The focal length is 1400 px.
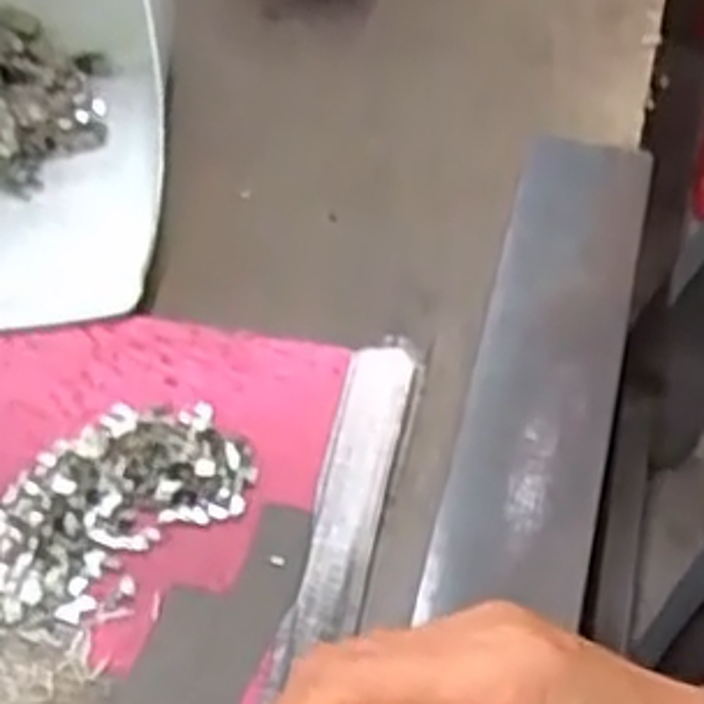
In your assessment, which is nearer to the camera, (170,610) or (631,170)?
(170,610)

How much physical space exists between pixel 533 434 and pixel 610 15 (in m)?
0.230

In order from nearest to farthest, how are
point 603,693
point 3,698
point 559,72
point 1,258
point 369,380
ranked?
1. point 603,693
2. point 3,698
3. point 369,380
4. point 1,258
5. point 559,72

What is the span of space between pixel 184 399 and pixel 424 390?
0.266ft

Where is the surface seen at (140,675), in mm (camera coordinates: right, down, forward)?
(-61, 93, 408)

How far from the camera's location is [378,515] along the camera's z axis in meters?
0.439

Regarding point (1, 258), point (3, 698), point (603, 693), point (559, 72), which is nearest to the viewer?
point (603, 693)

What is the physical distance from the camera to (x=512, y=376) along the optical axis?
47.1 centimetres

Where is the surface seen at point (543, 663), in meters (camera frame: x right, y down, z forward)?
(0.046, 0.075, 0.336)

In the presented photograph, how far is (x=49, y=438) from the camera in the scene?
18.26 inches

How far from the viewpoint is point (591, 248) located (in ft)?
1.640

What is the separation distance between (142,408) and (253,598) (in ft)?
0.261

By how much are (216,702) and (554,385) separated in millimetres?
153

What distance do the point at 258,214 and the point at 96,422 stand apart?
11.9cm

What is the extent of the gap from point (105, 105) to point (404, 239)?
13.4 centimetres

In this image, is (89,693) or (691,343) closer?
(89,693)

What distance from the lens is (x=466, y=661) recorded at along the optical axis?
13.29 inches

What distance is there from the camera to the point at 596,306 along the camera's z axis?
0.486m

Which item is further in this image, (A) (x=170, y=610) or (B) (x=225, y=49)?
(B) (x=225, y=49)

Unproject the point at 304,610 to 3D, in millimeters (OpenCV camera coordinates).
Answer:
(-14, 77, 418)

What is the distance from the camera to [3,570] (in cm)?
42.6

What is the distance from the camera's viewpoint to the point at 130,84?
56.2 cm

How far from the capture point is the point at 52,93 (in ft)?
1.811
